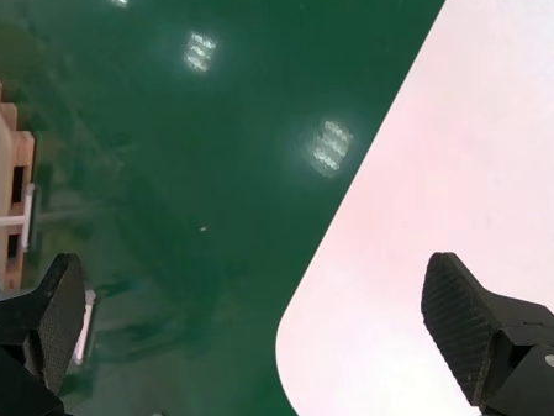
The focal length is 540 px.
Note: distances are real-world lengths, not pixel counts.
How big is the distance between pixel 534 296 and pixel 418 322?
64mm

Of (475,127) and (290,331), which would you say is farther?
(290,331)

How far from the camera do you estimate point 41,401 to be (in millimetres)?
88

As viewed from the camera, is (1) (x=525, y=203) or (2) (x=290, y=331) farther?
(2) (x=290, y=331)

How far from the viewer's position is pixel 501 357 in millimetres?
120

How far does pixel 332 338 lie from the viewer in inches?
13.59

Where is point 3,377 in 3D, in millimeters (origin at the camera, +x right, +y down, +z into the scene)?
(-51, 31, 93)

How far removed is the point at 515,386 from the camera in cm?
9.9

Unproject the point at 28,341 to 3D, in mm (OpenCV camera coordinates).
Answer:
(-54, 29, 111)

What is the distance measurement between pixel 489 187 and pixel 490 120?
0.099ft

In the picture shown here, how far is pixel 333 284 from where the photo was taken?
0.34 metres

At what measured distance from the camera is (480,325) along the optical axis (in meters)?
0.13

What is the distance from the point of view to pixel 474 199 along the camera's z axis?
26.5 centimetres

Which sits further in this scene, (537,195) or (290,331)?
(290,331)

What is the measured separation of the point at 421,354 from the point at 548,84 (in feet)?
0.49

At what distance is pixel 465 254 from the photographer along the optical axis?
27.2 cm

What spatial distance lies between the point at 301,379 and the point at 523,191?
0.651 ft

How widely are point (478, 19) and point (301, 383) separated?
249 mm

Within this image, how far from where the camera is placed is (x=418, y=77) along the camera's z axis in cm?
27.9

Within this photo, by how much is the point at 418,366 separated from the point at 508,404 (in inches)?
8.55

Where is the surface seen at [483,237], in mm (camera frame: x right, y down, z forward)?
(97, 14, 265)
